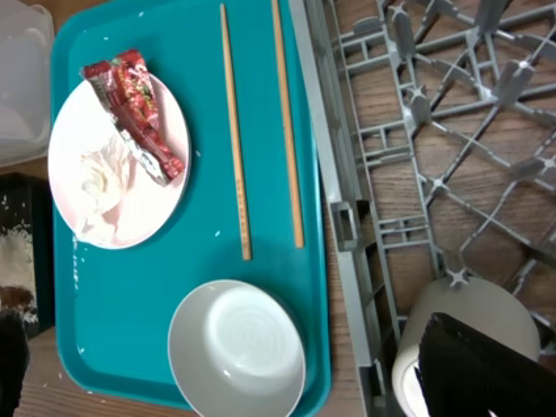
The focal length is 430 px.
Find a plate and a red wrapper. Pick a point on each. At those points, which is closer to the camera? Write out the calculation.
Plate: pixel (84, 129), depth ≈ 47.1 cm
Red wrapper: pixel (118, 78), depth ≈ 40.9 cm
Depths: 40.9 < 47.1
Closer to the camera: red wrapper
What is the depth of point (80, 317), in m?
0.47
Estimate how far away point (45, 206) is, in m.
0.49
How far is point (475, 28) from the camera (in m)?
0.30
